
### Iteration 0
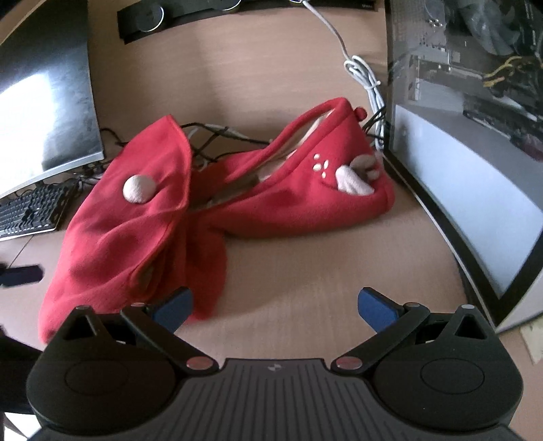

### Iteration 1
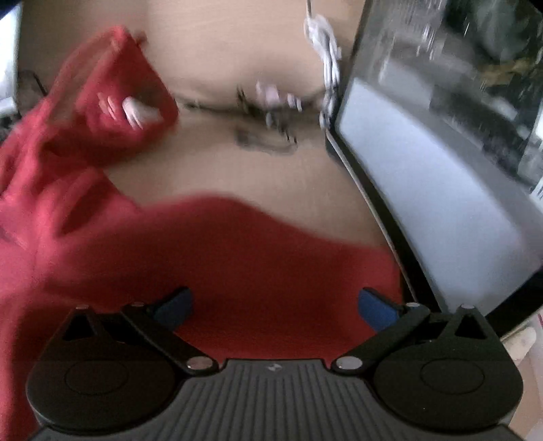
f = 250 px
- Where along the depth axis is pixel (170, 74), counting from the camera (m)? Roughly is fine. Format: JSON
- {"value_m": 0.36}
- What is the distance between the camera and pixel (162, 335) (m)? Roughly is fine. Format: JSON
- {"value_m": 0.07}
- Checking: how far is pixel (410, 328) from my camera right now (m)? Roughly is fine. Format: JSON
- {"value_m": 0.07}
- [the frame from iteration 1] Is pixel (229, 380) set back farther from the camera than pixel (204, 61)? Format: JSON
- {"value": false}
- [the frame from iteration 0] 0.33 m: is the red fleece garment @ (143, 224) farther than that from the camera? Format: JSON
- {"value": false}
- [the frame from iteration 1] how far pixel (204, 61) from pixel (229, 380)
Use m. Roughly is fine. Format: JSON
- {"value_m": 0.45}
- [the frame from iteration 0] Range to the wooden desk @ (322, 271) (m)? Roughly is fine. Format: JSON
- {"value_m": 0.28}
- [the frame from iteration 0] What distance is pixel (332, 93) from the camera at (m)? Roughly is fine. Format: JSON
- {"value_m": 0.45}
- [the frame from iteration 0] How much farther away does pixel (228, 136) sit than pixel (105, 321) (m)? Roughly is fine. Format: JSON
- {"value_m": 0.40}
